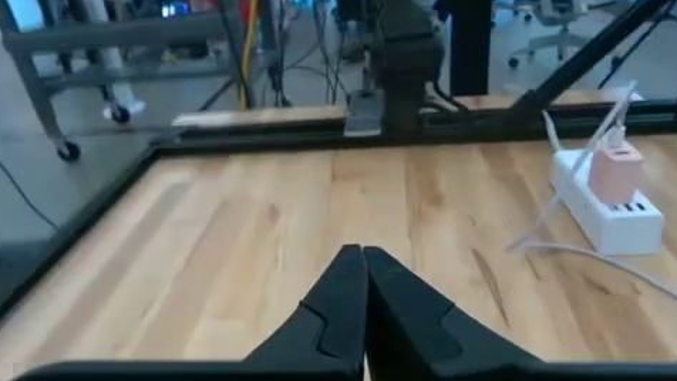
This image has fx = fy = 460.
Question: What's the range from the camera to the pink charger at (617, 172) in centimetres? Roughly is fine. Leave out the unit.
Answer: 40

Question: i need the depth for point (24, 71)
(in centimetres) Roughly is fine. Leave out the unit.
Answer: 231

Question: Say the depth of point (616, 175). (in centimetres) Roughly is fine. Leave out the unit.
Answer: 40

Question: Please compare point (152, 36) and point (586, 358) and say which is nearer to the camera.
Answer: point (586, 358)

